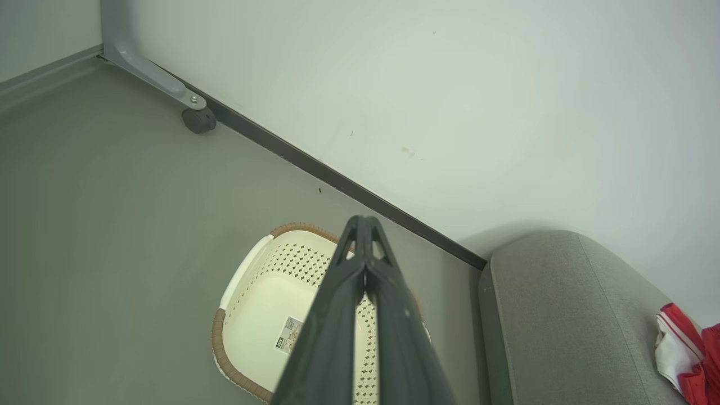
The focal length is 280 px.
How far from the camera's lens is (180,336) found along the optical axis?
39.2cm

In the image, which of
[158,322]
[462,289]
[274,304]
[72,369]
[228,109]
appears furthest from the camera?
[462,289]

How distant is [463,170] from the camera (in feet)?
2.037

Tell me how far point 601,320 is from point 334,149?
628 mm

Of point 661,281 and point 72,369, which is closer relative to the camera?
point 72,369

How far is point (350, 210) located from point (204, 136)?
0.372 m

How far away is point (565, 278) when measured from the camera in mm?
552

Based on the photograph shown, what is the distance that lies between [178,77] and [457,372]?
90.6 cm

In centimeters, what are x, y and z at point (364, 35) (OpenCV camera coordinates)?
(0.5, -31.1, 46.3)

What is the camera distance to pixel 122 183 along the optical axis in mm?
450

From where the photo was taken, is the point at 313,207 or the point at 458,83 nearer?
the point at 458,83

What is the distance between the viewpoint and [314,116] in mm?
587

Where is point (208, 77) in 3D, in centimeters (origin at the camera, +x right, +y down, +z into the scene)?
(-32.1, -29.0, 56.0)

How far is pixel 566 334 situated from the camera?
0.497 m

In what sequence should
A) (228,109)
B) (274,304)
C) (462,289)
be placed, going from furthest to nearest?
(462,289)
(228,109)
(274,304)

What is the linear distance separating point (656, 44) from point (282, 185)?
0.721 metres

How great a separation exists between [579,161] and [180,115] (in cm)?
85.9

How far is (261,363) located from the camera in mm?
421

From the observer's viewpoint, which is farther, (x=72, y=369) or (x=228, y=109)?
(x=228, y=109)

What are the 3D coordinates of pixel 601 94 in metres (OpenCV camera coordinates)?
(0.424, -0.213, 0.459)

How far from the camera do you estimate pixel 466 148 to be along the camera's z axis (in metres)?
0.582

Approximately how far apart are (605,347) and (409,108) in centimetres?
55.6

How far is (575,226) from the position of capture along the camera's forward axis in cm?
67.3
